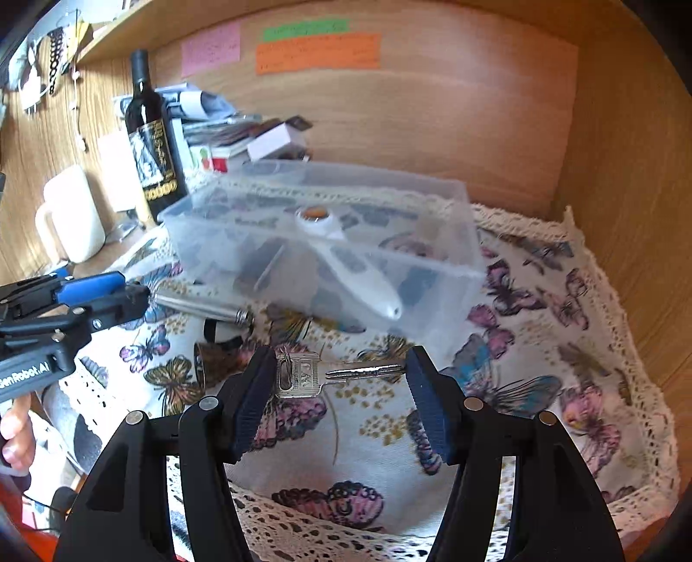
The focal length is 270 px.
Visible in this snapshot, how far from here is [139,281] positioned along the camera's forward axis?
0.759 feet

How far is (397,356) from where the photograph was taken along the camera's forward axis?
18.0 centimetres

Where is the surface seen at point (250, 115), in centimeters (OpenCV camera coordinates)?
(-15.5, -30.2, 38.1)

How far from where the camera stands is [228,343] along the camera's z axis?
0.18 metres

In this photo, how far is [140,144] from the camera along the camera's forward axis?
0.25 metres

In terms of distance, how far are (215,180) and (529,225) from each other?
1.319ft

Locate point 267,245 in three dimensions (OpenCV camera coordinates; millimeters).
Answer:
(-47, -27, 169)

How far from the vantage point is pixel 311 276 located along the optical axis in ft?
0.58

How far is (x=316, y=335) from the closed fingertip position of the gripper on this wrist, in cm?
6.3

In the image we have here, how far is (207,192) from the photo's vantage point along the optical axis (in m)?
0.24

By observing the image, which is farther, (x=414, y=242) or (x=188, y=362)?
(x=414, y=242)

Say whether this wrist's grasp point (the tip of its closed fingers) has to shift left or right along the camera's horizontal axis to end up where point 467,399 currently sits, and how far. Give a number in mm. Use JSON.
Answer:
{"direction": "right", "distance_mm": 41}

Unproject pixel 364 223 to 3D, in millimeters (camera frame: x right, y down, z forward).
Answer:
(31, -76, 314)

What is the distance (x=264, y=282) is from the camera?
19.8 centimetres

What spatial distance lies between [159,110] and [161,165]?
0.08m

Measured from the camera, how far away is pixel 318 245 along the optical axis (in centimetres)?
15.5

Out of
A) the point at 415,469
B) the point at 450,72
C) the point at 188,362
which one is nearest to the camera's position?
the point at 415,469

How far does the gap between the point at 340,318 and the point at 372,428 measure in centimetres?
8.5

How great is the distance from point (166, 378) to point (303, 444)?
11.0 cm

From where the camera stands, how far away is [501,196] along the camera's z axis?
1.180 feet

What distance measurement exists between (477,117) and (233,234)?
1.216 feet

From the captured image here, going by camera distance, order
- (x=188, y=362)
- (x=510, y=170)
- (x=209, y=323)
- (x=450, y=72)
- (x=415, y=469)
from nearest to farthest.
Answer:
(x=415, y=469)
(x=188, y=362)
(x=209, y=323)
(x=450, y=72)
(x=510, y=170)

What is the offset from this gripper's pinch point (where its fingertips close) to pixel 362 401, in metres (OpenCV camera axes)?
(0.013, 0.034, 0.023)

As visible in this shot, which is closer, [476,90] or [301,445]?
[301,445]

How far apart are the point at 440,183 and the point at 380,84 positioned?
0.20 meters

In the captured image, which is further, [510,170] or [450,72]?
[510,170]

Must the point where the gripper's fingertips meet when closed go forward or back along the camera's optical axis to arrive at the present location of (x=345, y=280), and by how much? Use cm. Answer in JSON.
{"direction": "forward", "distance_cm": 4.0}
